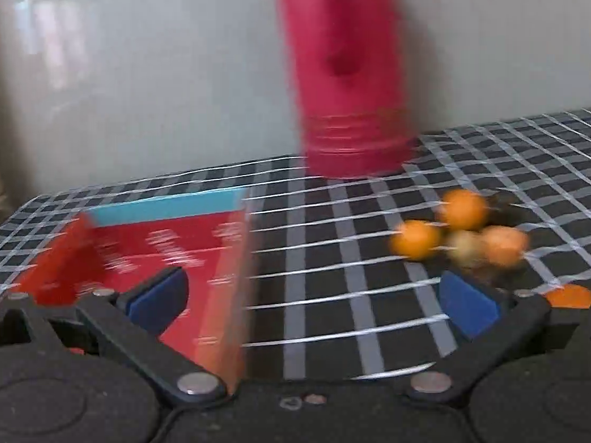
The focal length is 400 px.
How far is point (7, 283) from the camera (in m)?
0.337
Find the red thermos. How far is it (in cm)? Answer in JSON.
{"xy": [345, 40], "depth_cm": 40.9}
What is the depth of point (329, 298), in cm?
28.8
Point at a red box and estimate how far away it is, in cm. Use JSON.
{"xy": [156, 252], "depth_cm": 36.7}
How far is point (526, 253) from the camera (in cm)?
29.1
